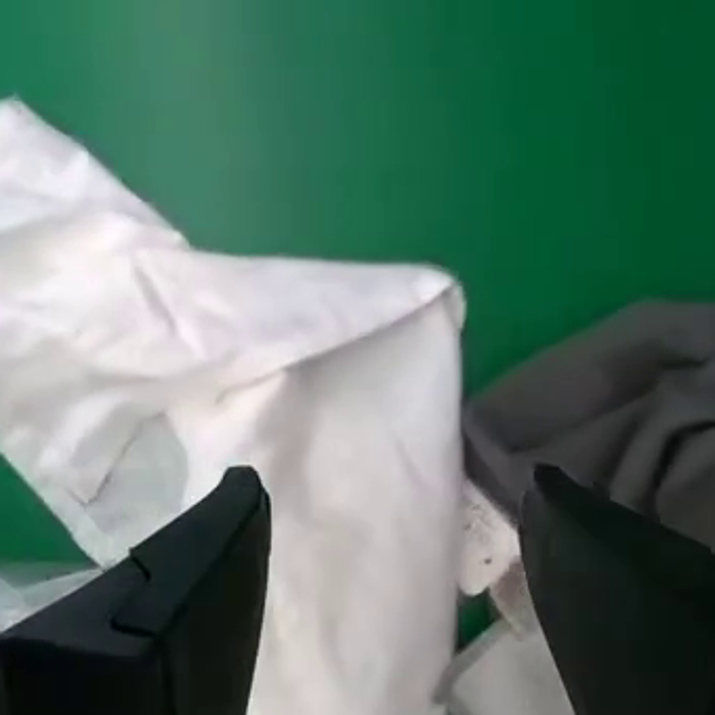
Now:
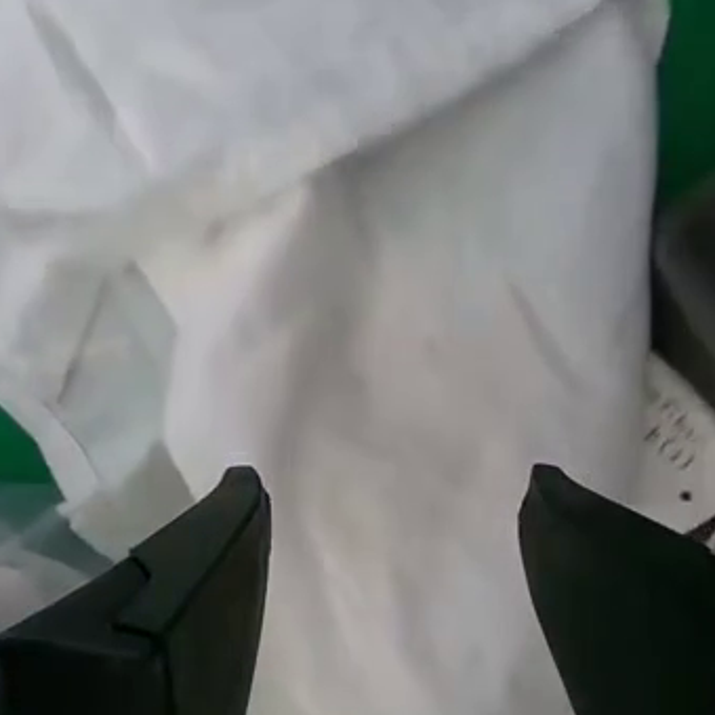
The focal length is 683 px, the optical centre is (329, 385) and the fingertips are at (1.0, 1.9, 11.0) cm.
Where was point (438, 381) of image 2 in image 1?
[351, 489]
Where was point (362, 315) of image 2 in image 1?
[310, 449]
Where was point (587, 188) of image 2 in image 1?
[428, 387]
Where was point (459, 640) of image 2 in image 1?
[359, 655]
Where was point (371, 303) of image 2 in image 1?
[314, 438]
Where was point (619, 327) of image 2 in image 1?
[448, 460]
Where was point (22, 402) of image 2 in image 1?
[64, 502]
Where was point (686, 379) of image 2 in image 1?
[484, 493]
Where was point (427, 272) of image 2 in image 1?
[346, 424]
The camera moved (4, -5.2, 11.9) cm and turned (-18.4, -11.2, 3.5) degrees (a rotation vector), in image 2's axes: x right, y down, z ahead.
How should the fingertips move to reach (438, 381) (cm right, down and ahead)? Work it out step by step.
Same point in image 1: (351, 489)
Lens distortion: small
Corrected for the turn = (351, 489) rotated by (18.4, 11.2, -3.5) degrees = (488, 261)
Parallax in y = 261 - 381 = -120 px
Pixels from centre = 261 - 385 = -124 px
Depth = (focal length * move down - pixels from centre * move ahead) / parallax = (683 * (-5.2) - (-124) * 11.9) / (-120) = (-3551.6 - (-1475.6)) / (-120) = -2076 / (-120) = 17.3 cm
Right of the camera = (x - centre x) * depth / focal length = (438 - 329) * 17.3 / 683 = 2.8 cm
Down from the camera = (y - centre y) * depth / focal length = (381 - 385) * 17.3 / 683 = -0.1 cm
From the fingertips = (right, down, depth) - fingertips = (2.8, -0.1, 17.3) - (1.0, 1.9, 11.0) = (1.8, -2.0, 6.3) cm
Would closing now pinch that exact spot? no
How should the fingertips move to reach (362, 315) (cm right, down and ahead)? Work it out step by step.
Same point in image 1: (310, 449)
Lens distortion: small
Corrected for the turn = (310, 449) rotated by (18.4, 11.2, -3.5) degrees = (444, 222)
Parallax in y = 222 - 315 = -93 px
Pixels from centre = 222 - 385 = -163 px
Depth = (focal length * move down - pixels from centre * move ahead) / parallax = (683 * (-5.2) - (-163) * 11.9) / (-93) = (-3551.6 - (-1939.7)) / (-93) = -1611.9 / (-93) = 17.3 cm
Right of the camera = (x - centre x) * depth / focal length = (362 - 329) * 17.3 / 683 = 0.8 cm
Down from the camera = (y - centre y) * depth / focal length = (315 - 385) * 17.3 / 683 = -1.8 cm
From the fingertips = (right, down, depth) - fingertips = (0.8, -1.8, 17.3) - (1.0, 1.9, 11.0) = (-0.2, -3.7, 6.3) cm
Would closing now pinch that exact spot? no
